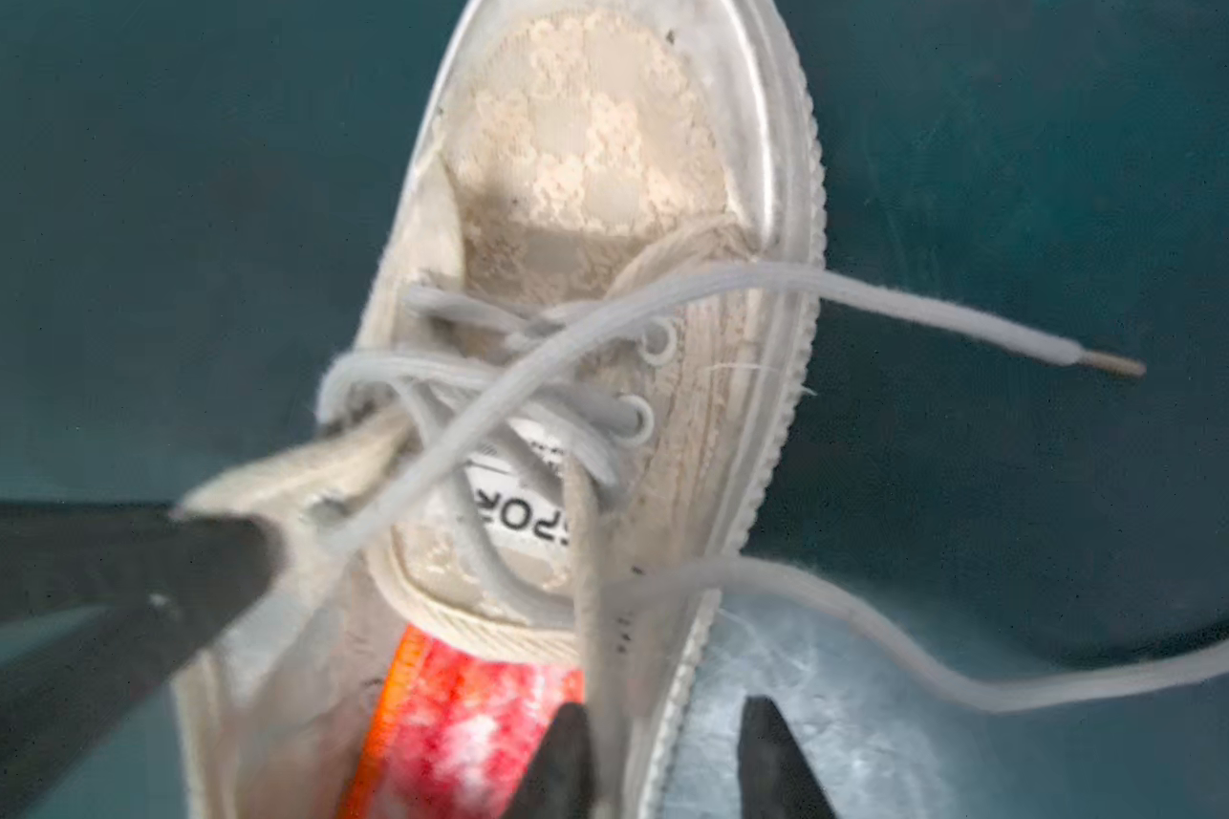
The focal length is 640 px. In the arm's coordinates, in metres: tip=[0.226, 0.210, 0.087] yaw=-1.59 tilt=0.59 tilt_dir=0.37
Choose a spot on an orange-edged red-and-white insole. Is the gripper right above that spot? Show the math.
Orange-edged red-and-white insole: at (465, 712)
Going straight down, the gripper lands at: (734, 608)
Gap right in the image ≈ -0.059 m
Gap up in the image ≈ -0.018 m
Image right, in the arm's axes = (cos(yaw), sin(yaw)) = (cos(-1.59), sin(-1.59)) = (-0.019, -1.000)
Image up, in the arm's axes = (-sin(yaw), cos(yaw)) = (1.000, -0.019)
Move = gap right × image right + gap up × image up = -0.059 × (-0.019, -1.000) + (-0.018) × (1.000, -0.019) = (-0.017, 0.059) m
Target = tip + move = (0.226, 0.210) + (-0.017, 0.059) = (0.209, 0.269) m
Length of the move = √((-0.017)² + 0.059²) = 0.061 m
Lined up (within 0.02 m)? 0.061 ≥ 0.02, so no
